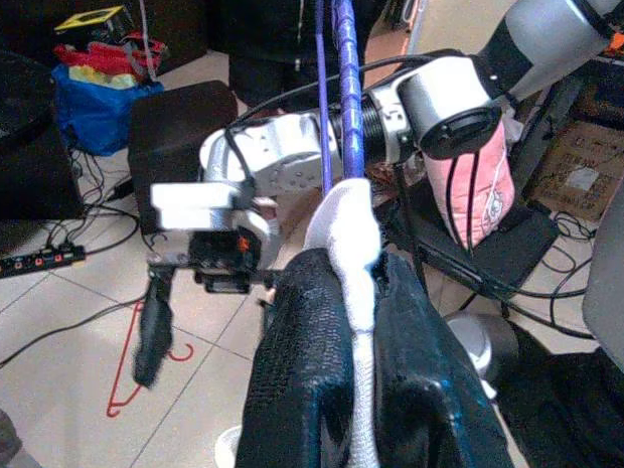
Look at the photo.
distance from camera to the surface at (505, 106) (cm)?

31.7 centimetres.

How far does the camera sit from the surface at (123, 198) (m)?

1.425 metres.

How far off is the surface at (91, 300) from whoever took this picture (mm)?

1106 millimetres.

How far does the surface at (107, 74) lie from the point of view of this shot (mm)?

1478 millimetres.

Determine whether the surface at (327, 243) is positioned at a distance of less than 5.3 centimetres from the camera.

No.

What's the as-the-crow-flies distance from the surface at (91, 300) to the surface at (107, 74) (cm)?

85.9 centimetres.

